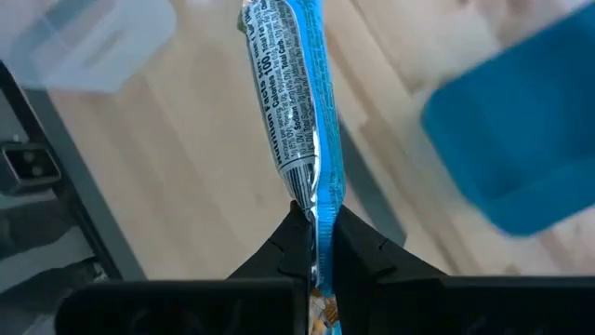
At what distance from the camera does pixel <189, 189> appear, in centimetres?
32.6 cm

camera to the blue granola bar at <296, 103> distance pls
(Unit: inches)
3.5 in

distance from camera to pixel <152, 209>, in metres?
0.332 m

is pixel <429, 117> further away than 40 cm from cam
no

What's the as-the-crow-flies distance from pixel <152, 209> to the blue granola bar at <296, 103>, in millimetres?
295 mm

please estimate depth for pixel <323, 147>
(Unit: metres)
0.090 m

